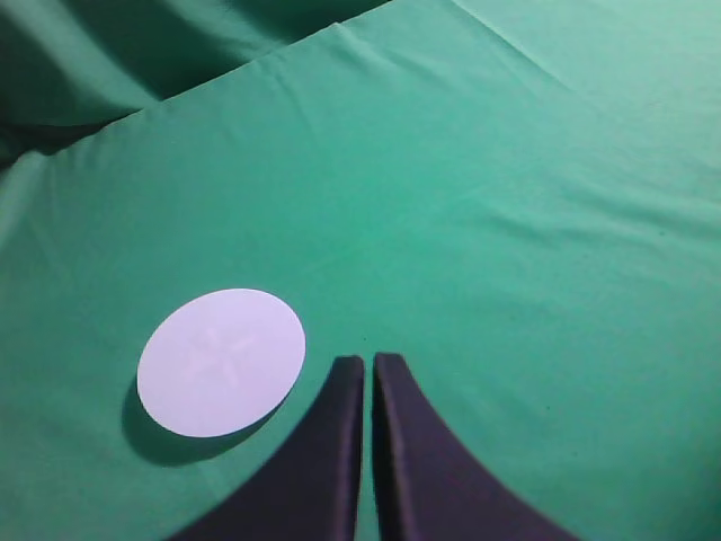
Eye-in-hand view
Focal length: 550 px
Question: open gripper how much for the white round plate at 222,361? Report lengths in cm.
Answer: 12 cm, roughly.

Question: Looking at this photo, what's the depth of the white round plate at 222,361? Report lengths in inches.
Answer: It's about 15 in away.

